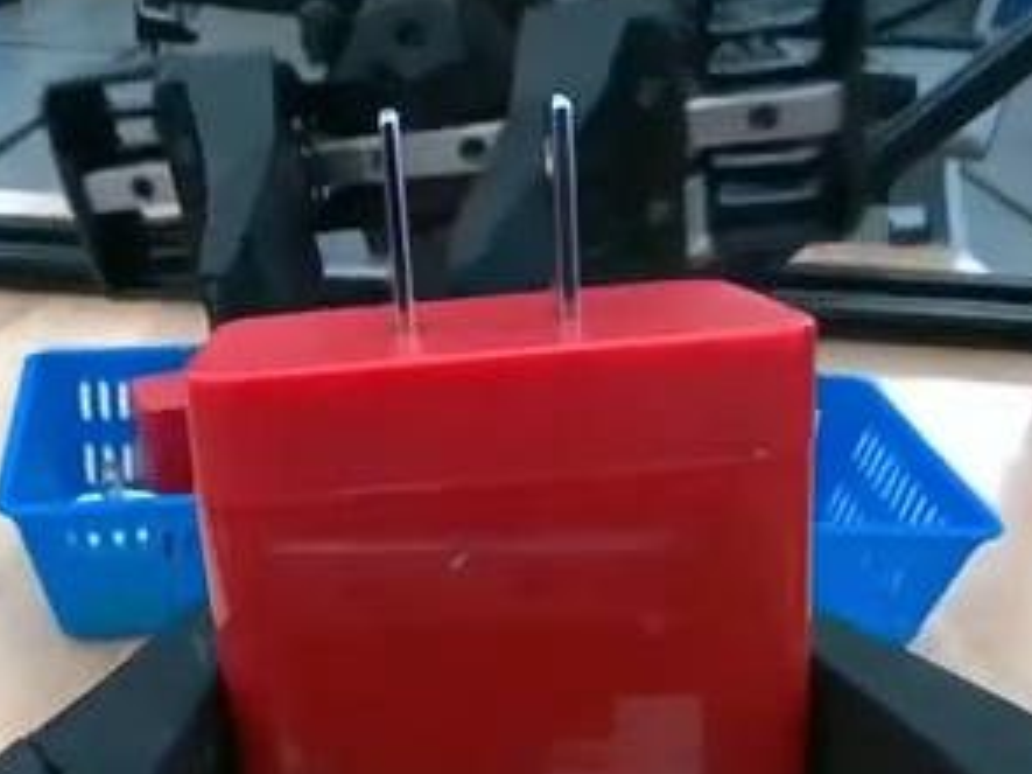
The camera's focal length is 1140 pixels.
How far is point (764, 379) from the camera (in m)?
0.080
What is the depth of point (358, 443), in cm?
8.0
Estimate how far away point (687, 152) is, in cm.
23.2
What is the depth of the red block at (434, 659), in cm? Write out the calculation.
True size ≈ 4.4 cm
Edges: (226, 678), (805, 628)
Size in pixels = sqrt((805 - 226)^2 + (678 - 628)^2) = 581 px
Depth = focal length * true size / size in pixels = 1140 * 4.4 / 581 = 8.6 cm
